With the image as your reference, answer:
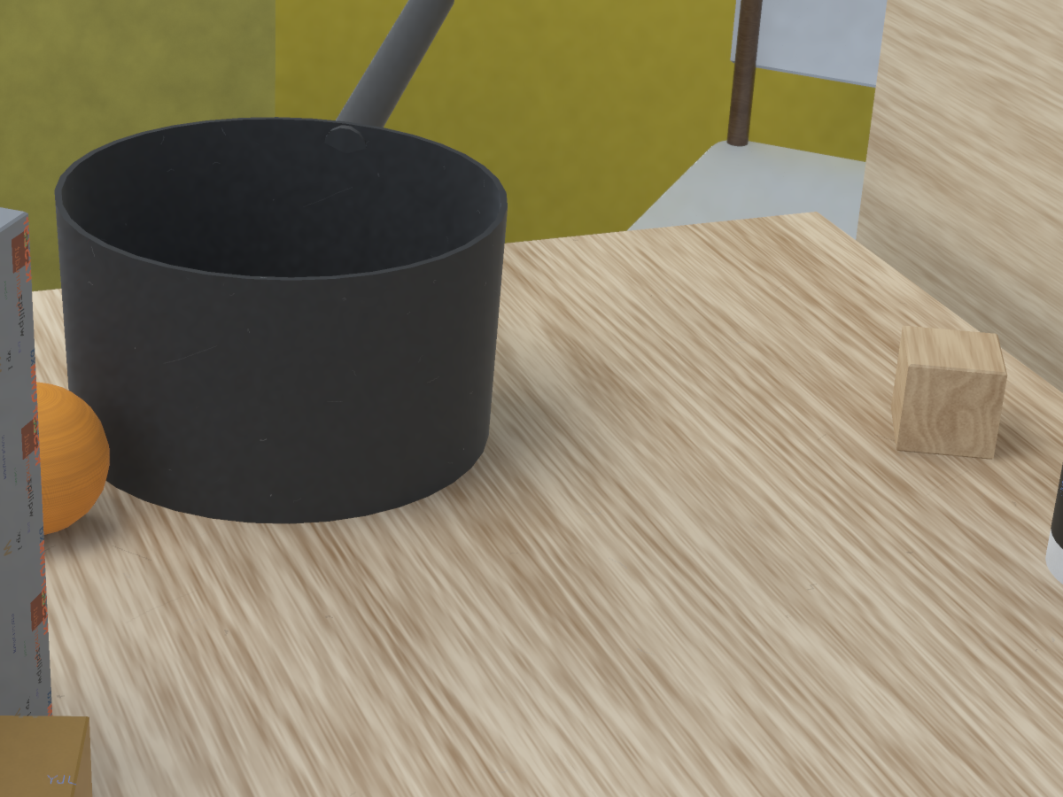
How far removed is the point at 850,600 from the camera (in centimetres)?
91.0

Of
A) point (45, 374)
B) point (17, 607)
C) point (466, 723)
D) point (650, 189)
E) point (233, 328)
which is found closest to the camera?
point (17, 607)

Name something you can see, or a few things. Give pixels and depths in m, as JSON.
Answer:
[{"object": "block", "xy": [948, 392], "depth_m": 1.019}]

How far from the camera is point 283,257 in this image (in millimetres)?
1092

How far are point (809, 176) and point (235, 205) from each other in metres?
1.745

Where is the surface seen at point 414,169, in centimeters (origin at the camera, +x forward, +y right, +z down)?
(105.6, -5.6, -11.0)

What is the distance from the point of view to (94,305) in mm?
928

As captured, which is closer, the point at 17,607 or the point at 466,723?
the point at 17,607

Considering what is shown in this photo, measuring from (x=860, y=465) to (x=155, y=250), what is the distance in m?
0.353

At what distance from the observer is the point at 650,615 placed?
0.891 metres

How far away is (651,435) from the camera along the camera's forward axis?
1.036 meters

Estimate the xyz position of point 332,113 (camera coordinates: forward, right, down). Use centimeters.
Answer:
(365.1, -33.1, -47.4)

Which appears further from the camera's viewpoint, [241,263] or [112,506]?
[241,263]

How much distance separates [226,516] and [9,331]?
0.243 meters

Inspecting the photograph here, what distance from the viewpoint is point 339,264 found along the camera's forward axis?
3.584 ft

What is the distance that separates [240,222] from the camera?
42.52 inches

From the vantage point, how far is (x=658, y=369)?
110.1 centimetres

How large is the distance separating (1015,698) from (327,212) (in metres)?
0.424
